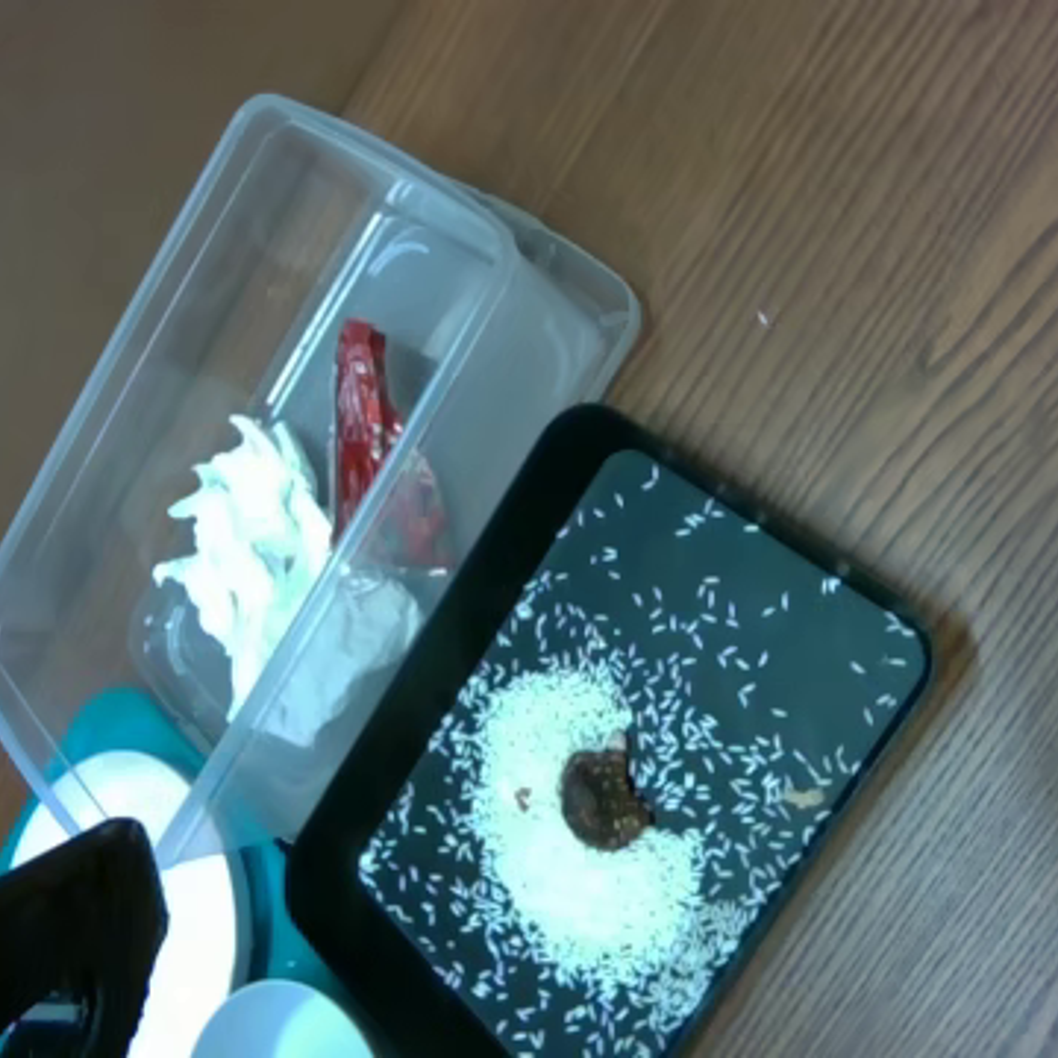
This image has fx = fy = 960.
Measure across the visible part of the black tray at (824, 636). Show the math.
Actual size ≈ 19.3 cm
Edges: (404, 668), (776, 910)
Apparent size = √((776 - 404)² + (910 - 668)²) = 444 px
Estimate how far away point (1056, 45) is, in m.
0.377
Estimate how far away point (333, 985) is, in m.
0.450
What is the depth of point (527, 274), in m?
0.371
